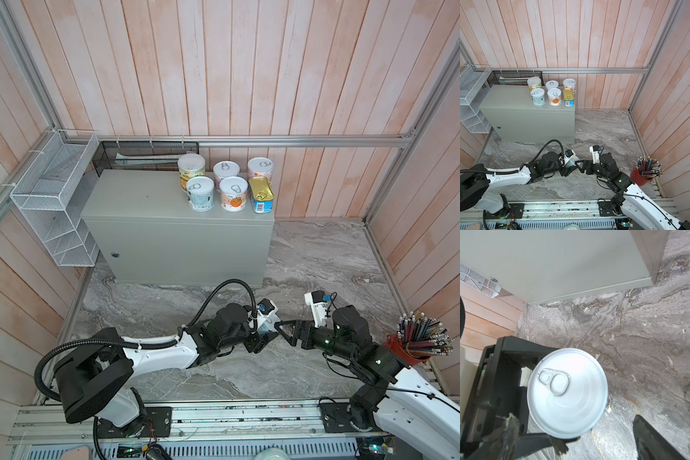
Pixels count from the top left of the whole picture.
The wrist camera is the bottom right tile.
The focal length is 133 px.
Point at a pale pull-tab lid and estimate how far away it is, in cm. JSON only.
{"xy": [567, 393], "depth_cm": 12.4}
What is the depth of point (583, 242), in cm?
20.1
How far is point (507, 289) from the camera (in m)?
0.530
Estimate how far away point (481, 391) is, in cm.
13.2
